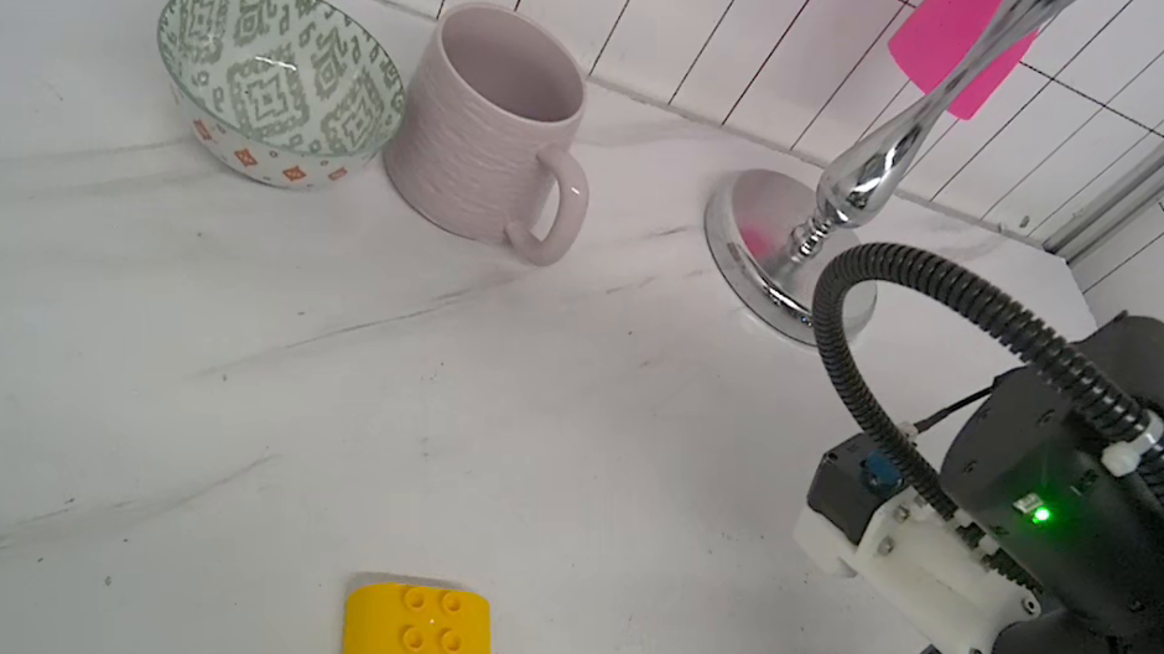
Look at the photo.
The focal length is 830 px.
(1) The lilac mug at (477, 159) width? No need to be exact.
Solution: 9 cm.
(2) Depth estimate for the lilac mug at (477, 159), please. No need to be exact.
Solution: 45 cm.
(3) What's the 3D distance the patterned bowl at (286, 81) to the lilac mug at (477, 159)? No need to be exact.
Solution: 11 cm.
